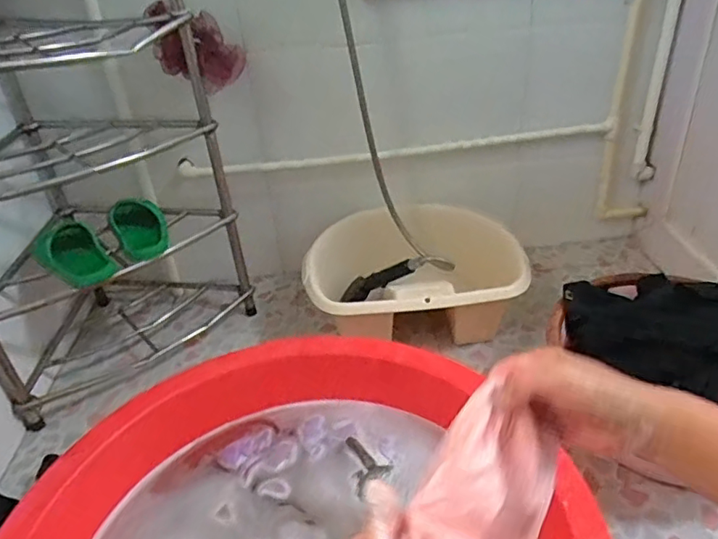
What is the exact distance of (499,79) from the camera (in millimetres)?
1344

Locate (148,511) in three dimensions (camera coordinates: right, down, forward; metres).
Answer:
(-0.286, 0.329, 0.763)

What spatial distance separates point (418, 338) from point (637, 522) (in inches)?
20.33

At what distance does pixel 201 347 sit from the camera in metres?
1.148

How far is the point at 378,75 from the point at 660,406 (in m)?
1.138

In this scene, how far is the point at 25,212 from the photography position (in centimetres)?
111.4

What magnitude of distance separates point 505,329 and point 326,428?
1.650 feet

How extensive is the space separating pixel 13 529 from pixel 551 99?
4.492 feet

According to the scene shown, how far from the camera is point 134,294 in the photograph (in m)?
1.273

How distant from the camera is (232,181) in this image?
1.234 meters

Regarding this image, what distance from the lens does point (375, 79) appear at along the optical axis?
52.64 inches

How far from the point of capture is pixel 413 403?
0.874 meters

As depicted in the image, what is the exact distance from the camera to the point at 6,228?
1.012 metres

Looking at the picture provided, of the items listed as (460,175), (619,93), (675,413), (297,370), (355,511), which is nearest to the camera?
(675,413)

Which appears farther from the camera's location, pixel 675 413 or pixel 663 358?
pixel 663 358

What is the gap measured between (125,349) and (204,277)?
23.4cm

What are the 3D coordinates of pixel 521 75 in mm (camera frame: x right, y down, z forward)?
(400, -475, 1324)

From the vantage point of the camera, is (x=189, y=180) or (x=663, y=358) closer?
(x=663, y=358)

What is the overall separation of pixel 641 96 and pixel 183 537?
1.215m

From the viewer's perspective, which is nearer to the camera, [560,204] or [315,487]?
[315,487]

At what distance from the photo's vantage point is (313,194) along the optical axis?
49.96 inches

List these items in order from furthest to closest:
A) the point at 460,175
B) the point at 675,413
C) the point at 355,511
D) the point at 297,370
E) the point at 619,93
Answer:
the point at 460,175, the point at 619,93, the point at 297,370, the point at 355,511, the point at 675,413

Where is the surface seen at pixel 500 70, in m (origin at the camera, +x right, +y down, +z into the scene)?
(0.342, -0.483, 1.309)
